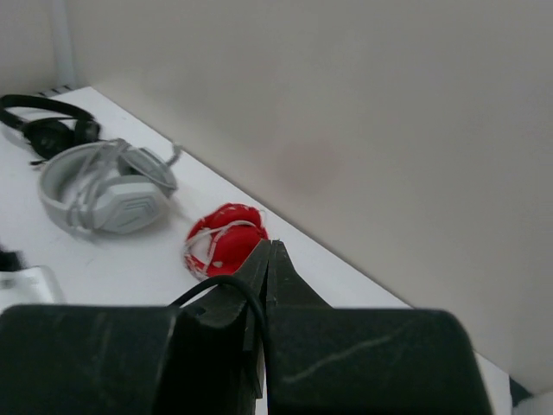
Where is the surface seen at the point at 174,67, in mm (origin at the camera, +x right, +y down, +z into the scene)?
(-211, -263, 646)

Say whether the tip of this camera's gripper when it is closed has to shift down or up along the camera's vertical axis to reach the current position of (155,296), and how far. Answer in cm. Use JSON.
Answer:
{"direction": "down", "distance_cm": 12.0}

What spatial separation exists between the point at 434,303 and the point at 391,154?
0.317 m

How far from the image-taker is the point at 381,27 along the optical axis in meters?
0.443

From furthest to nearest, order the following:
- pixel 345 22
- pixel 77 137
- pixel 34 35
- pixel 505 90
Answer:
pixel 34 35, pixel 77 137, pixel 345 22, pixel 505 90

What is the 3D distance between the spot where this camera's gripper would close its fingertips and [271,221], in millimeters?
554

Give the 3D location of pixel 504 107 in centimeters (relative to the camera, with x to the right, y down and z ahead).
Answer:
(27.9, -12.3, 42.5)

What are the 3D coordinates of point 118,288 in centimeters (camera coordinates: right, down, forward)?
(-24.7, 12.4, 50.3)

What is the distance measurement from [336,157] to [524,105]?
0.271m

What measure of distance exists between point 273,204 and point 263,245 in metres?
0.581

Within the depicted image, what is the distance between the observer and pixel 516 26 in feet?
1.243

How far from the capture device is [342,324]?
1.30 inches

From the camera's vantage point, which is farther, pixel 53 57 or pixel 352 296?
pixel 53 57

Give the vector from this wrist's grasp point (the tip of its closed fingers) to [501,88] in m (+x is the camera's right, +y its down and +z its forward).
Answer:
(0.275, -0.163, 0.266)

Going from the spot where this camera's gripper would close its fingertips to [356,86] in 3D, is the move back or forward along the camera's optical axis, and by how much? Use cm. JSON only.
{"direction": "forward", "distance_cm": 35.1}

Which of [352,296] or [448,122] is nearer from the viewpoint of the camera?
[448,122]

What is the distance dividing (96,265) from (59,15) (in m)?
0.558

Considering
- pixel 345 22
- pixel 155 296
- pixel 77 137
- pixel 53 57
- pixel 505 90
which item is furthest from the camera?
pixel 53 57

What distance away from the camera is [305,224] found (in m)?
0.702

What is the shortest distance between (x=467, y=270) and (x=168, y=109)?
65.5cm

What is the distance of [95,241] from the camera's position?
539mm

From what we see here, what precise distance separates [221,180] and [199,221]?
16.3 centimetres

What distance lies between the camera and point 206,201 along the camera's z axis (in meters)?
0.677

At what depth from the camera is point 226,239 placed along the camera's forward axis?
0.541 m

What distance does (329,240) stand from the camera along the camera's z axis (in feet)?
2.275

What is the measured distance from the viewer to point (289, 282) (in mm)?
95

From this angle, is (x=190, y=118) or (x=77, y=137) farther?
(x=190, y=118)
